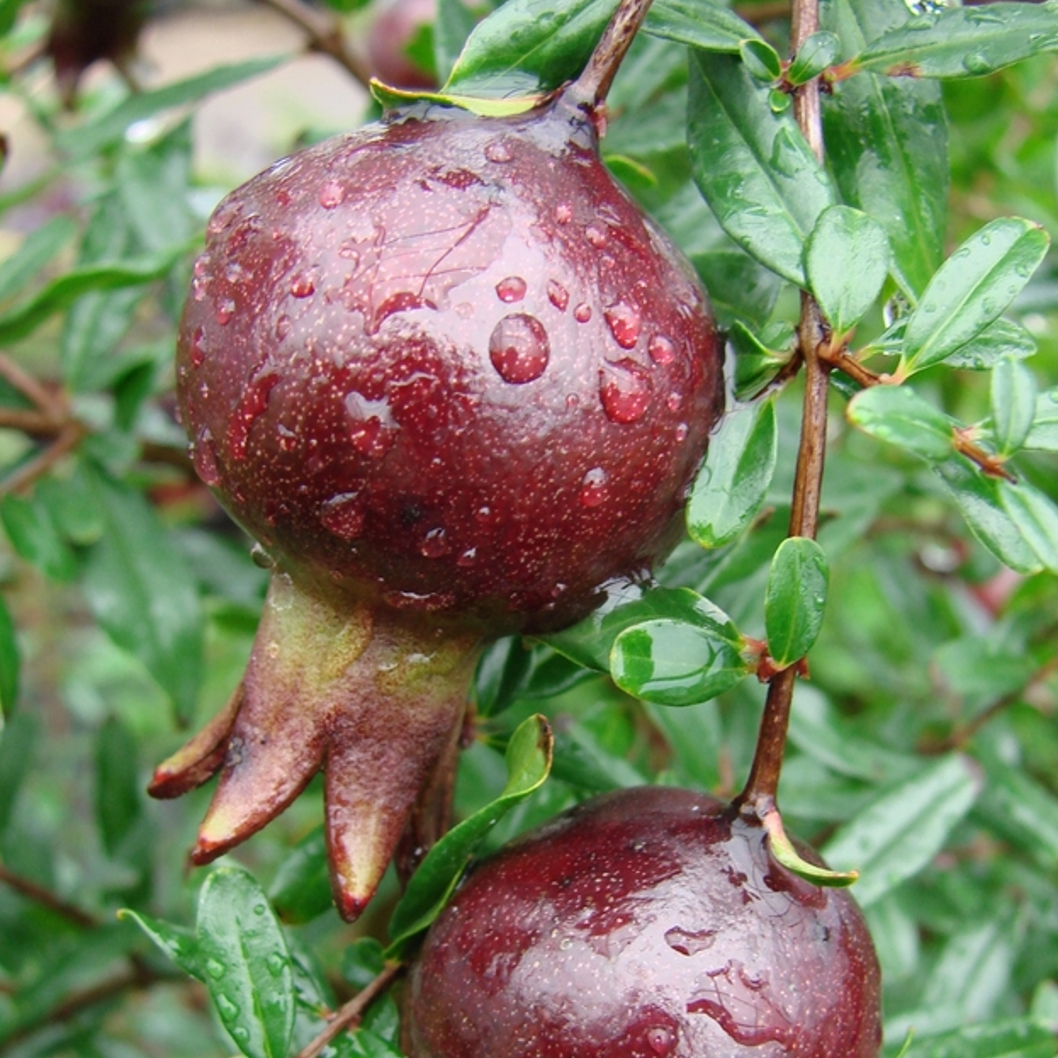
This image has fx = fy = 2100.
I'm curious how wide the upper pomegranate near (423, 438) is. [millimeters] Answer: 44 millimeters.
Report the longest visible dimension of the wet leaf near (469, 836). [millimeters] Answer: 25 millimeters.
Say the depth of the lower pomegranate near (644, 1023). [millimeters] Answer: 174 millimeters.
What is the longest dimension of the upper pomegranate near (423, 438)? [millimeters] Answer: 71 millimeters.
